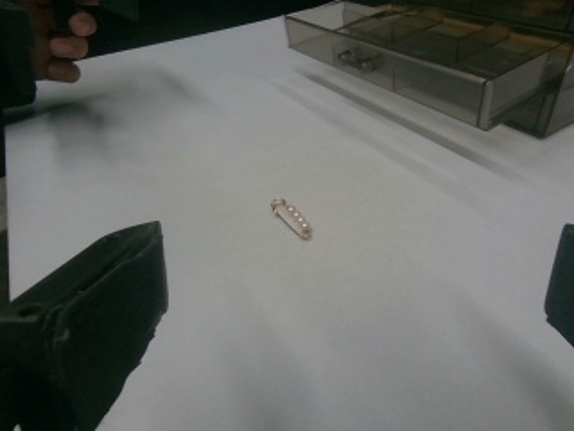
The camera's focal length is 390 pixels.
Does the camera see the point at <429, 259> from a shorter distance than the point at <171, 54>? (yes/no)
Yes.
Estimate the distance that separates the point at <463, 155> and the point at <189, 383>. I need it in centimeters. Number only.
22.0
Is it the point at <417, 36> or the point at <189, 383> that's farther from the camera?
point at <417, 36>
The point at <205, 58> further away than the point at <549, 166>? (yes/no)
Yes.
So how far away from us is the point at <463, 155> in this picture? I need it in centimeters. Number only.
26.2
